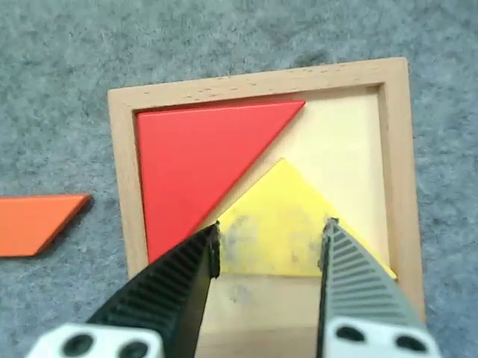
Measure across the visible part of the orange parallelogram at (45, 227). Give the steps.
Physical size ≈ 2.3 cm
Opposite edges: (44, 195), (46, 247)
Size in the image = √((46 − 44)² + (247 − 195)²) = 52 px
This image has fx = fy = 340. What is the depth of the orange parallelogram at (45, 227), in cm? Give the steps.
Depth = focal length × physical size ÷ size in the image = 340 × 2.3 ÷ 52 = 15.0 cm
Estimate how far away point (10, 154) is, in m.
0.15
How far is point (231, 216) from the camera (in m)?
0.13
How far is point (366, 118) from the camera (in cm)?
14.5
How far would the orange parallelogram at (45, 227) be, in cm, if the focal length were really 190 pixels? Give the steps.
Depth = focal length × physical size ÷ size in the image = 190 × 2.3 ÷ 52 = 8.4 cm
